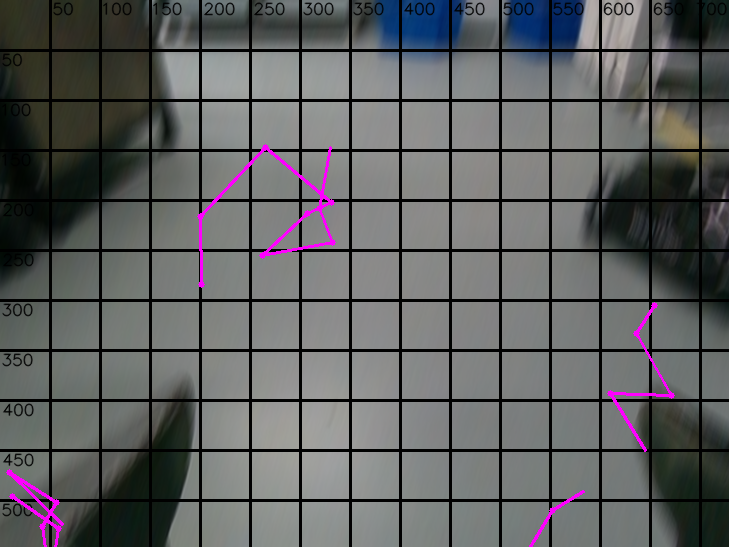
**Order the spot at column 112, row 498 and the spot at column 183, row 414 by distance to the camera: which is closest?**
spot at column 112, row 498

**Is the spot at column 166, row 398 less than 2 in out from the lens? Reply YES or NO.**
NO

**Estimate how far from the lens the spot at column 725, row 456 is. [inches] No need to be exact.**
3

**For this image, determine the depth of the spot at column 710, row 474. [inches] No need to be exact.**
3

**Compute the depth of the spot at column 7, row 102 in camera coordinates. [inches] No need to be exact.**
45

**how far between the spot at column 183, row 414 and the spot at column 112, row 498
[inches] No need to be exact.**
1

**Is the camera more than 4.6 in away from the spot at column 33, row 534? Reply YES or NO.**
NO

